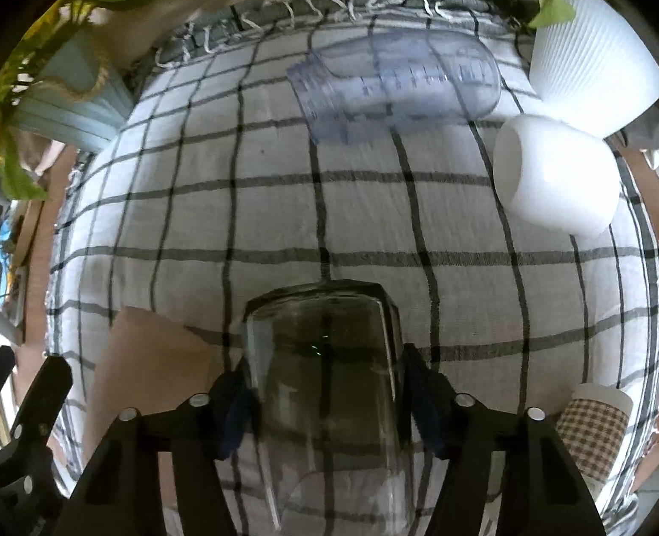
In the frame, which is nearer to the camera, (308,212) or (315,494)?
(315,494)

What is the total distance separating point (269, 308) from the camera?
0.09 meters

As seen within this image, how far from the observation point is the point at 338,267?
14.1 centimetres

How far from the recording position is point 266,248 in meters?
0.15

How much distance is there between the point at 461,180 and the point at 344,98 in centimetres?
8.6

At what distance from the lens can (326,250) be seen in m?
0.14

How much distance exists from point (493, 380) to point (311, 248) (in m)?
0.13

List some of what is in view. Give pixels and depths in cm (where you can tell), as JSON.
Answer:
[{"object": "checked cloth", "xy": [283, 210], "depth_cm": 15.4}, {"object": "smoky glass cup", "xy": [326, 372]}]

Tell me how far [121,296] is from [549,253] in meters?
0.31

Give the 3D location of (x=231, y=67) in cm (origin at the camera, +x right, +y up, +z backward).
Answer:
(-10.4, 21.7, -20.6)

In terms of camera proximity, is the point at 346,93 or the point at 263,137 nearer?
the point at 346,93

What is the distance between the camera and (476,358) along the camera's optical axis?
0.393ft

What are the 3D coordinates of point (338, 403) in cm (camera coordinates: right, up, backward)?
(0.3, -4.3, -7.5)

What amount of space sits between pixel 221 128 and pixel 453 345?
0.23m

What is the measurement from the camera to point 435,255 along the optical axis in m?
0.14

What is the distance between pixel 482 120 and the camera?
152mm

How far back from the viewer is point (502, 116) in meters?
0.15

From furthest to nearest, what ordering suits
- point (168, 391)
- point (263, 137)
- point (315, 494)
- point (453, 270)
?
1. point (263, 137)
2. point (453, 270)
3. point (168, 391)
4. point (315, 494)
